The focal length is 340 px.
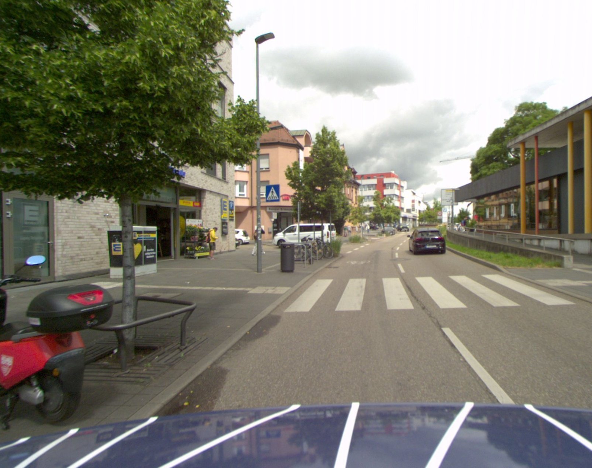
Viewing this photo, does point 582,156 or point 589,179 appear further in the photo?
point 582,156

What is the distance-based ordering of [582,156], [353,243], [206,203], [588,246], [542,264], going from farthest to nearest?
1. [353,243]
2. [206,203]
3. [582,156]
4. [588,246]
5. [542,264]

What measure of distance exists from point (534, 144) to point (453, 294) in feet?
52.6

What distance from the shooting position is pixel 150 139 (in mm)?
3527

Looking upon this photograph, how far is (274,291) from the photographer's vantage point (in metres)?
9.25

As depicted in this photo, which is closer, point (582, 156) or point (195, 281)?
point (195, 281)

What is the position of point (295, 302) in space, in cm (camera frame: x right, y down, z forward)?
(6, 162, 808)

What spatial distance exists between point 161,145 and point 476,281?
910cm

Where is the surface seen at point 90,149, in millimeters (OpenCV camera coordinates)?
(-1777, -749, 3398)

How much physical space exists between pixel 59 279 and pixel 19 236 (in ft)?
5.11

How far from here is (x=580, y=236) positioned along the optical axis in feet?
47.1

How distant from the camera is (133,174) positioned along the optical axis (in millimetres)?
3951

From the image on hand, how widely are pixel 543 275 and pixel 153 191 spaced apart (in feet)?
35.3

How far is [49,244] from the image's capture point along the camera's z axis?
1030 cm

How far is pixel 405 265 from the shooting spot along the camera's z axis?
14.3m

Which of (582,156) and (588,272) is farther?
(582,156)

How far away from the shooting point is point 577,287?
7411mm

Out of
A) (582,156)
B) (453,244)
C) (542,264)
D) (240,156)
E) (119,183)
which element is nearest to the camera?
(119,183)

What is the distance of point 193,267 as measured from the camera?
1517 centimetres

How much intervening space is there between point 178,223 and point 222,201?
4.10m

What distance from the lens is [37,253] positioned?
1110 centimetres

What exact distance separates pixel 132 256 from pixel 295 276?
4.96 meters

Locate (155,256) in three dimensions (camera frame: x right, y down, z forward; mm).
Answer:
(-4486, 738, 12253)
